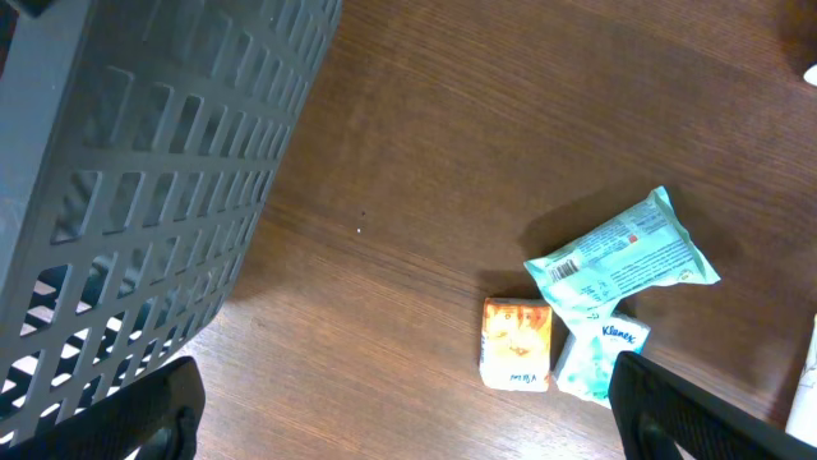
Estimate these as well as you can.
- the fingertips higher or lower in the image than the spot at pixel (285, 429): higher
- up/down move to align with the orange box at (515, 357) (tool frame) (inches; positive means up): -6.9
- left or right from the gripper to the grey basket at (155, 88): left
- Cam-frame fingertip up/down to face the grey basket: up
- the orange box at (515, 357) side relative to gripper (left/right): right
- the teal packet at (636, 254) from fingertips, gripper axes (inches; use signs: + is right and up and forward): (6.9, -3.3, 8.2)
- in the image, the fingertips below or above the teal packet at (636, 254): below
